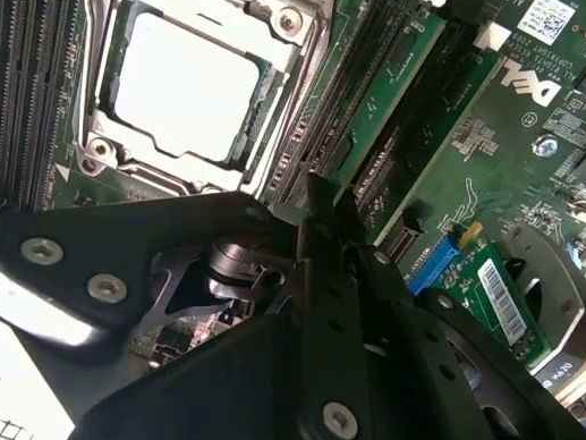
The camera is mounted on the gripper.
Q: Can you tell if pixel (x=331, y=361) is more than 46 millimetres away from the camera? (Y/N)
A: Y
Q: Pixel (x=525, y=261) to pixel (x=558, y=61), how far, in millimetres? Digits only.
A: 65
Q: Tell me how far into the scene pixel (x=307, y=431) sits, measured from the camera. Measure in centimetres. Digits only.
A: 6.1
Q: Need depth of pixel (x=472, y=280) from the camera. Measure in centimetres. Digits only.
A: 15.4
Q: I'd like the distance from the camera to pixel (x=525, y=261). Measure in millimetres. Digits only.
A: 138
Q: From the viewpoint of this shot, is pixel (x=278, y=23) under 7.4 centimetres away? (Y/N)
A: N
